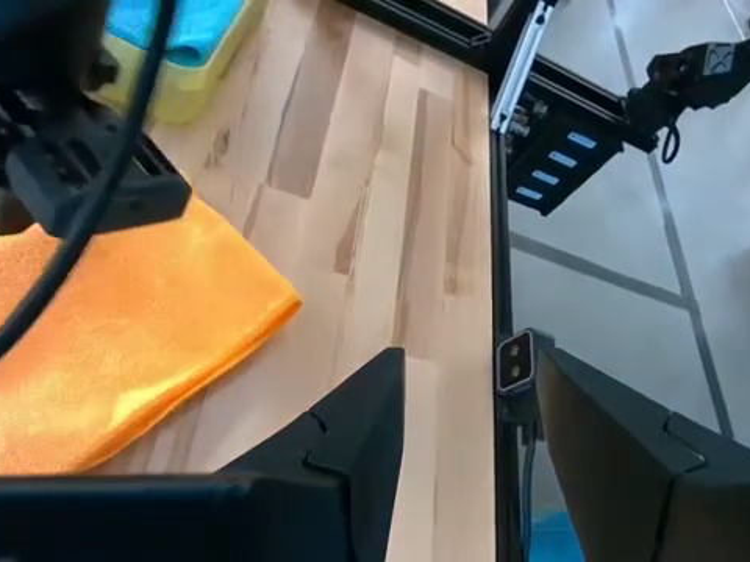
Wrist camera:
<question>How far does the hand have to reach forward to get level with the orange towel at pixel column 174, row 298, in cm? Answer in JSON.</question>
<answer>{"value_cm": 22.2}</answer>
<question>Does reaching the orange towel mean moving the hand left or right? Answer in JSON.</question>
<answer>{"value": "left"}</answer>
